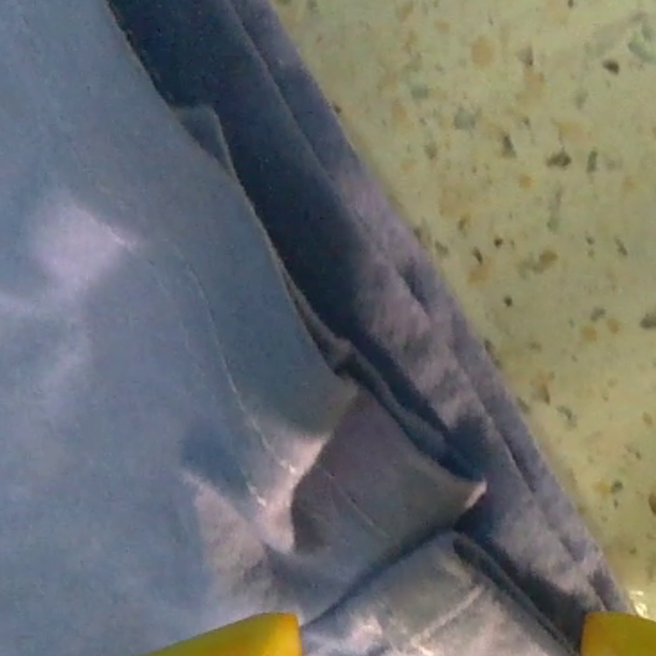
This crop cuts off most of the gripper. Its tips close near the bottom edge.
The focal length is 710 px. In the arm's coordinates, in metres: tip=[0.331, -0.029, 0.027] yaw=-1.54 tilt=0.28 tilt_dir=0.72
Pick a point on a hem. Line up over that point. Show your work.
Hem: at (428, 633)
Spot straight below the gripper: (451, 613)
Offset right in the image ≈ -0.003 m
Offset up in the image ≈ -0.004 m
Image right, in the arm's axes = (cos(yaw), sin(yaw)) = (cos(-1.54), sin(-1.54)) = (0.031, -1.000)
Image up, in the arm's axes = (-sin(yaw), cos(yaw)) = (1.000, 0.031)
Move = offset right × image right + offset up × image up = -0.003 × (0.031, -1.000) + (-0.004) × (1.000, 0.031) = (-0.004, 0.003) m
New position = tip + move = (0.331, -0.029) + (-0.004, 0.003) = (0.327, -0.026) m
Length of the move = √((-0.004)² + 0.003²) = 0.005 m
Already lined up (within 0.02 m)? 0.005 < 0.02, so yes
